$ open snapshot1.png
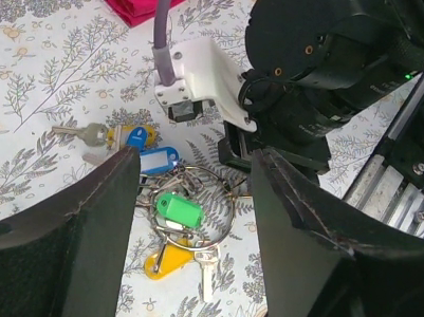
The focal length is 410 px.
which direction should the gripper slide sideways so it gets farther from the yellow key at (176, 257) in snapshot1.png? right
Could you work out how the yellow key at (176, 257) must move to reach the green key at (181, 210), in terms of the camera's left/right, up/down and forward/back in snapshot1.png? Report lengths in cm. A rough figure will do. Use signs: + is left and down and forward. 0, -4, 1
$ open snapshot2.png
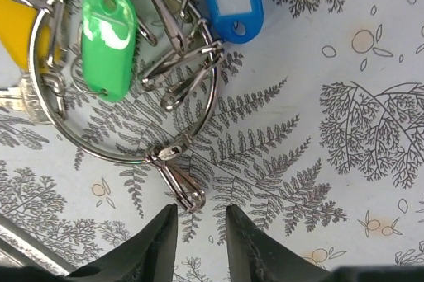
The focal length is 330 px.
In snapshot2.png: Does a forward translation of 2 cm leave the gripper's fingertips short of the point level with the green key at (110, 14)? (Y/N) Y.
